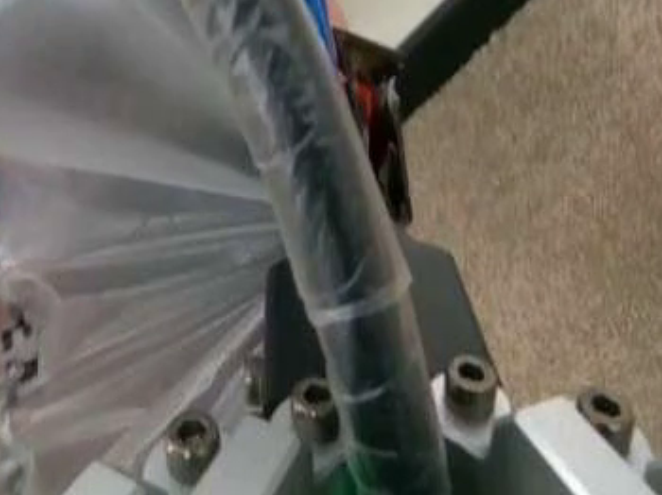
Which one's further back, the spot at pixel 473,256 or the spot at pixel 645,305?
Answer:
spot at pixel 473,256
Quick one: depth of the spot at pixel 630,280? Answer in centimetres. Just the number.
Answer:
39.3
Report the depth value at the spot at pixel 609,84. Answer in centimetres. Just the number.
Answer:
43.2
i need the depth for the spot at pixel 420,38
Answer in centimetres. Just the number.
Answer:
49.3
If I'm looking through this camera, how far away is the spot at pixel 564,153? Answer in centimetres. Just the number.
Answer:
44.1
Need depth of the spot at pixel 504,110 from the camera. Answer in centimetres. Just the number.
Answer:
47.9
